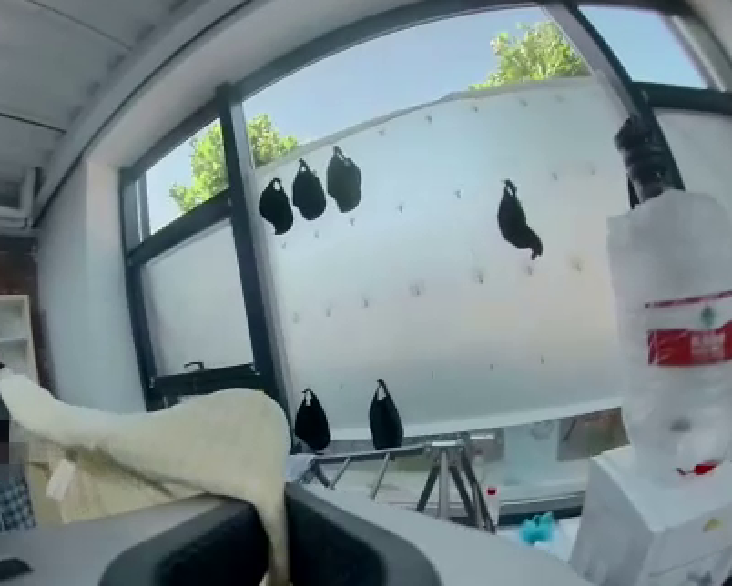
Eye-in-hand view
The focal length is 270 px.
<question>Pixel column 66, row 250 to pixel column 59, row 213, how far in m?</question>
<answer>approx 0.405 metres</answer>
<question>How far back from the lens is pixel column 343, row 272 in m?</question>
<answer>It's about 1.107 metres away.</answer>
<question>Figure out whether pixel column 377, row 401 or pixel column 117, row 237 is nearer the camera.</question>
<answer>Should be pixel column 377, row 401.</answer>
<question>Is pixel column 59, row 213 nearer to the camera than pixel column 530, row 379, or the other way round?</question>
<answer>Pixel column 530, row 379, by the look of it.</answer>
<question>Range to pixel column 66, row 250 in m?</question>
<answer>Roughly 1.152 metres.</answer>
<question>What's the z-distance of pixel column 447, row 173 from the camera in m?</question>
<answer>Around 1.056 metres.</answer>
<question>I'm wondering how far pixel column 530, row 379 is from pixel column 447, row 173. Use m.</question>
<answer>Best guess: 0.782 metres.</answer>
